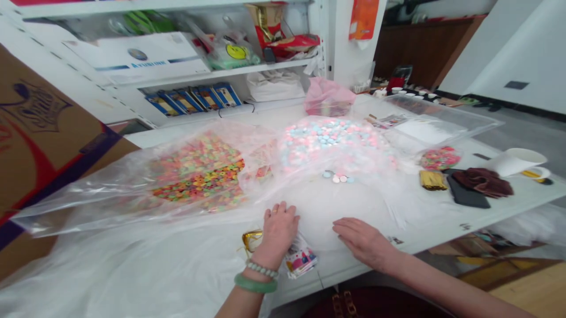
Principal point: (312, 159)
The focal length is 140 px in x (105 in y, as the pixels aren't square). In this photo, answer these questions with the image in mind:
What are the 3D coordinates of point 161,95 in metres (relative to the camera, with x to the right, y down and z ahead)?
(-0.991, -0.554, 0.930)

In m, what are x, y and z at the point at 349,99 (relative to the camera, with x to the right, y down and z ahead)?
(0.193, -0.412, 0.738)

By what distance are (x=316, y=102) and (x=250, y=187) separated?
0.670 m

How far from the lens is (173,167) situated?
465 millimetres

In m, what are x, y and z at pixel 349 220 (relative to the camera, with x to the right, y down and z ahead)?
(0.083, 0.185, 0.319)

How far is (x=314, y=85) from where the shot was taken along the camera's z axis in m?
0.806

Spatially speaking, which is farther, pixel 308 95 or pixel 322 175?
pixel 308 95

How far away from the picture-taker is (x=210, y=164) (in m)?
0.497

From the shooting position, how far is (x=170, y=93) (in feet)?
3.024

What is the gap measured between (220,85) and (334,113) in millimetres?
911

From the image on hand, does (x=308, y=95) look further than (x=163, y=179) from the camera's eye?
Yes

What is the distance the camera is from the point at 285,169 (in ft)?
1.753

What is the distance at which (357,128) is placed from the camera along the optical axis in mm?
596

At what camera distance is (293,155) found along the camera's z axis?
0.538 meters

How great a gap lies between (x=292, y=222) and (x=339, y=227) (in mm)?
108

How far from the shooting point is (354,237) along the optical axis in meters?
0.269

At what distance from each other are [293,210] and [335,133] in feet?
1.348

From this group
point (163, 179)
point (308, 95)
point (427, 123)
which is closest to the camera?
point (163, 179)

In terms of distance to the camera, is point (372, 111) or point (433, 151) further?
point (372, 111)

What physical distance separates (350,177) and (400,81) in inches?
53.06

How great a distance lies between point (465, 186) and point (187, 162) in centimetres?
89.2

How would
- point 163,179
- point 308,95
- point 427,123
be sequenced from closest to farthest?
point 163,179 → point 427,123 → point 308,95

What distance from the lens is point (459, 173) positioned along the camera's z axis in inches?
18.35
